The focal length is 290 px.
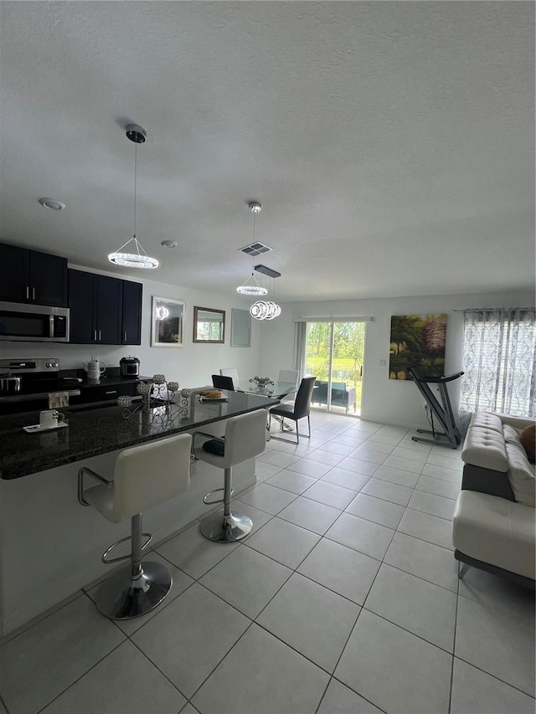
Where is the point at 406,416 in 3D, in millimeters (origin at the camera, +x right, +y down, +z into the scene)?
(2679, 1149, 5586)

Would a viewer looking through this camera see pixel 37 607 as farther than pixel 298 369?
No

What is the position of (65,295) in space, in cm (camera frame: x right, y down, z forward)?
(-249, -75, 356)

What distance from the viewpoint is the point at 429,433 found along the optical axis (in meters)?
5.16

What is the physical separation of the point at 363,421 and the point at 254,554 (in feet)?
14.5

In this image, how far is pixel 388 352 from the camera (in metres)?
5.76

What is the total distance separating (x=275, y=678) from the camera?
4.24ft

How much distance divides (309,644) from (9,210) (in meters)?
3.58

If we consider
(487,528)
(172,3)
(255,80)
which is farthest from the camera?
(487,528)

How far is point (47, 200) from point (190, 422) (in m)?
1.98

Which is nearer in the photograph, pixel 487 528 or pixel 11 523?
pixel 11 523

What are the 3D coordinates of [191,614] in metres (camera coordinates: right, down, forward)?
(-0.42, 1.40, 1.57)

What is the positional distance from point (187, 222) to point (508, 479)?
319cm

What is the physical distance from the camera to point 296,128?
138cm

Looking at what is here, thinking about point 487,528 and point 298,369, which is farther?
point 298,369

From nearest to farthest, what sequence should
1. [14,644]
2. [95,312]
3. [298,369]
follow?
[14,644] < [95,312] < [298,369]

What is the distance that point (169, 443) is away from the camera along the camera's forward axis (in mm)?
1492

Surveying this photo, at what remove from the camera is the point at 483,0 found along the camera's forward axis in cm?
84

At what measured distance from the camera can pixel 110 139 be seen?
150 centimetres

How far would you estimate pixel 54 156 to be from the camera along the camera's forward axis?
1659 mm

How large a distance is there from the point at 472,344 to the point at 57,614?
228 inches

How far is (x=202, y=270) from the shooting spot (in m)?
4.15

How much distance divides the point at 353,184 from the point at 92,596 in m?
2.92
